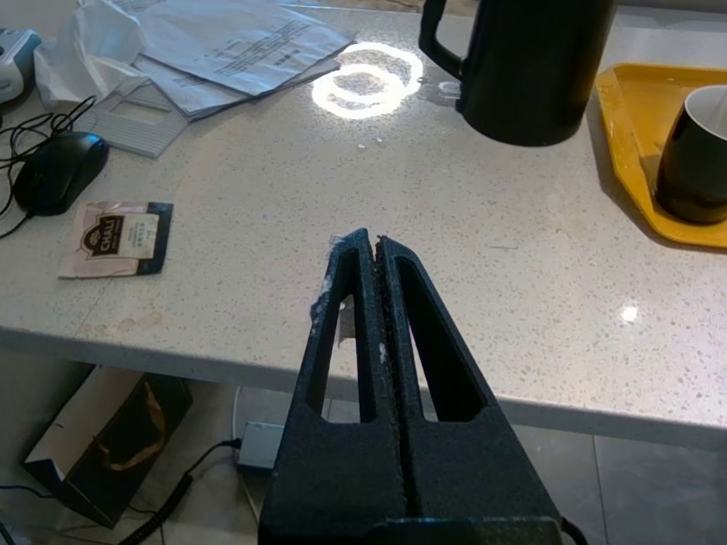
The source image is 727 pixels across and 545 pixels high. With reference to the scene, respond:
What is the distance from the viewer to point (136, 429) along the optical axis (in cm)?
106.2

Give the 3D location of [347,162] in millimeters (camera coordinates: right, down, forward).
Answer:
(-18, -115, 588)

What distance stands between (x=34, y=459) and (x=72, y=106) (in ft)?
2.194

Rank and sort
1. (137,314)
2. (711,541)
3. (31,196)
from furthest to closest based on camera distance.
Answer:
(711,541)
(31,196)
(137,314)

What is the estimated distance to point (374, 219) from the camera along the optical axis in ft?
1.752

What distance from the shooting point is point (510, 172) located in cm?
58.7

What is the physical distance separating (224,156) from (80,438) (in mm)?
673

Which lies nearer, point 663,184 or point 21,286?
point 21,286

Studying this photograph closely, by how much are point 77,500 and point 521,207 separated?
964mm

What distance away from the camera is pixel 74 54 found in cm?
64.4

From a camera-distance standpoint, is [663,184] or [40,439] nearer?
[663,184]

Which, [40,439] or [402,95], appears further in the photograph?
[40,439]

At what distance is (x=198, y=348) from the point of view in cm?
43.4

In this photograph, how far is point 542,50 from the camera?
0.546 meters

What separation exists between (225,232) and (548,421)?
31.8cm

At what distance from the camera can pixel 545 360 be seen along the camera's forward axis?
0.444 m

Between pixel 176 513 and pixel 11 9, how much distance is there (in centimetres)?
95.4

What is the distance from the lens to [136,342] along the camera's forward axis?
435 mm

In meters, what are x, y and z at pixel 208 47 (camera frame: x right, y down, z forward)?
(-0.206, -0.296, 0.724)

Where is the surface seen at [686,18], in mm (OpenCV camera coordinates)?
(1098, -870, 2001)

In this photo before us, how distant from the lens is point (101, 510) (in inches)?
40.99

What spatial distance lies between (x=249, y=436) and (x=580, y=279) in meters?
0.872

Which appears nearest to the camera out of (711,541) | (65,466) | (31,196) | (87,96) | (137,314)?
(137,314)
